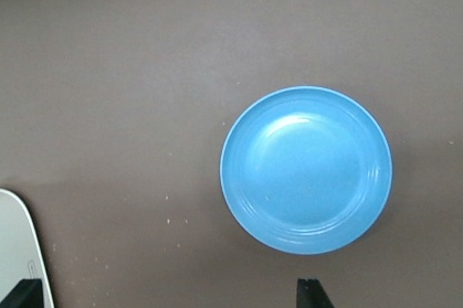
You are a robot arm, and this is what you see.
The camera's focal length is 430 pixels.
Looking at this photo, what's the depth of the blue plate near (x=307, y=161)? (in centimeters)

51.8 centimeters from the camera.

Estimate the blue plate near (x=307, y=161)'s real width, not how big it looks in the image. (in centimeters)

The blue plate near (x=307, y=161): about 19.9 centimeters.

